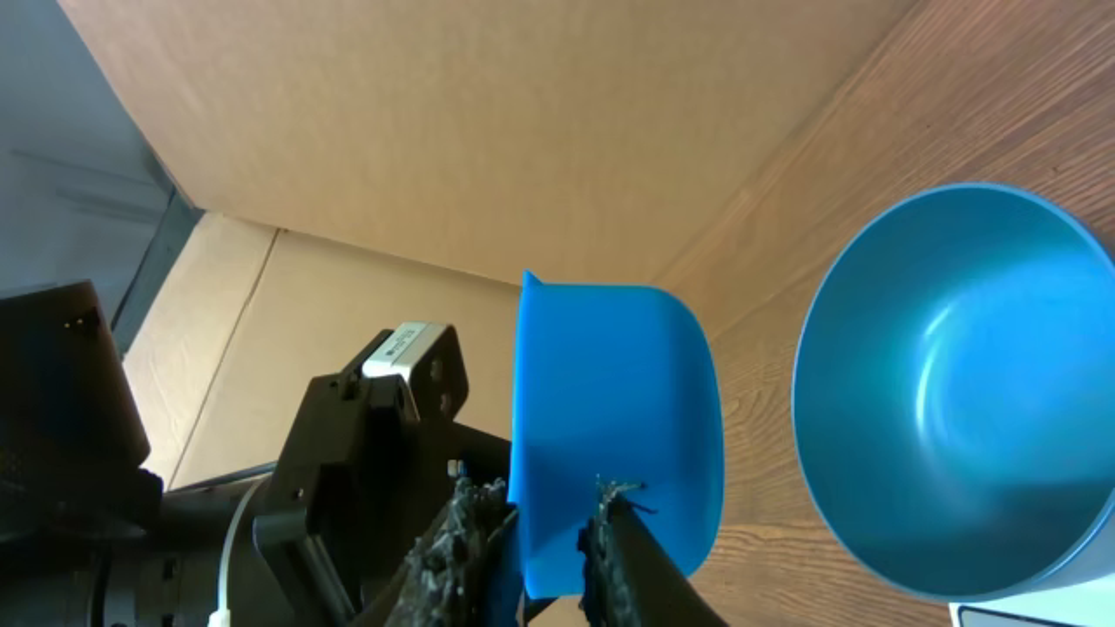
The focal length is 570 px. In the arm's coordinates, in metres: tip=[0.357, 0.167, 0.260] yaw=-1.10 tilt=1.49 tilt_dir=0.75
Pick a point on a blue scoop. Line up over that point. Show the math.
Blue scoop: pixel (617, 399)
Where the gripper would land: right of the image
Offset right in the image ~ -0.001 m
Offset up in the image ~ 0.030 m
Image right, in the arm's axes = (cos(yaw), sin(yaw)) = (cos(-1.10), sin(-1.10)) = (0.454, -0.891)
Image up, in the arm's axes = (-sin(yaw), cos(yaw)) = (0.891, 0.454)
Move = offset right * image right + offset up * image up = -0.001 * (0.454, -0.891) + 0.030 * (0.891, 0.454) = (0.026, 0.015) m
New position = tip + move = (0.357, 0.167) + (0.026, 0.015) = (0.383, 0.182) m
Length of the move = sqrt(0.026**2 + 0.015**2) = 0.030 m
Lined up to begin with (within 0.02 m)? 0.030 >= 0.02, so no
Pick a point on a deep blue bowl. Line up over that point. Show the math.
Deep blue bowl: pixel (953, 368)
Where the gripper would land: right of the image
Offset right in the image ~ -0.063 m
Offset up in the image ~ 0.151 m
Image right, in the arm's axes = (cos(yaw), sin(yaw)) = (cos(-1.10), sin(-1.10)) = (0.454, -0.891)
Image up, in the arm's axes = (-sin(yaw), cos(yaw)) = (0.891, 0.454)
Move = offset right * image right + offset up * image up = -0.063 * (0.454, -0.891) + 0.151 * (0.891, 0.454) = (0.106, 0.125) m
New position = tip + move = (0.357, 0.167) + (0.106, 0.125) = (0.463, 0.292) m
Length of the move = sqrt(0.106**2 + 0.125**2) = 0.164 m
Lined up to begin with (within 0.02 m)? 0.164 >= 0.02, so no
